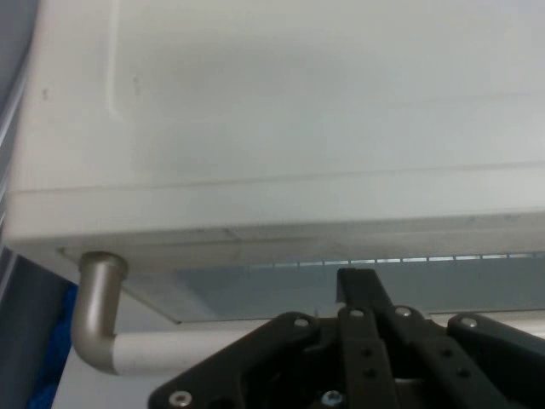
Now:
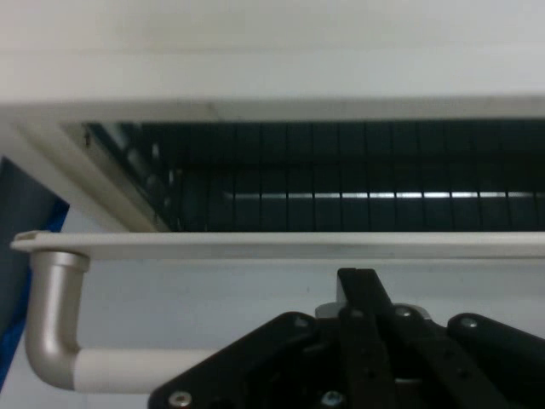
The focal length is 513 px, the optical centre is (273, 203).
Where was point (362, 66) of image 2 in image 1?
[358, 193]
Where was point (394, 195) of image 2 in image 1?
[402, 259]
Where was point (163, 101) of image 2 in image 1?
[188, 229]
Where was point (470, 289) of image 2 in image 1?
hidden
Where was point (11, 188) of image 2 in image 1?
hidden
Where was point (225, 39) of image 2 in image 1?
[239, 173]
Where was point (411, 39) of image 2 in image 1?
[400, 167]
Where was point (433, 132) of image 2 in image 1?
hidden
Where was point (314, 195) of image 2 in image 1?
[325, 262]
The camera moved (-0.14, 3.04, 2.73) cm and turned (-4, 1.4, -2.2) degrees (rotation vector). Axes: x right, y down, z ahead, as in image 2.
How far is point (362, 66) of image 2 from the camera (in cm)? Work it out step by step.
In image 1: (358, 193)
Lens distortion: small
Without the rotation = (358, 193) rotated by (4, -1.4, 2.2) degrees = (346, 160)
Disparity in y = 160 − 66 = 94 px
Pixels from centre = 160 − 203 = -43 px
Depth = (focal length × move down − pixels from centre × move ahead) ÷ disparity = (513 × 3.04 − (-43) × 2.73) ÷ 94 = (1559.52 − (-117.39)) ÷ 94 = 1676.91 ÷ 94 = 17.8 cm
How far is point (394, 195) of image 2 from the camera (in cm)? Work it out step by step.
In image 1: (402, 259)
Lens distortion: small
Without the rotation = (402, 259) rotated by (4, -1.4, 2.2) degrees = (387, 227)
Disparity in y = 227 − 195 = 32 px
Pixels from centre = 227 − 203 = 24 px
Depth = (focal length × move down − pixels from centre × move ahead) ÷ disparity = (513 × 3.04 − 24 × 2.73) ÷ 32 = (1559.52 − 65.52) ÷ 32 = 1494 ÷ 32 = 46.7 cm
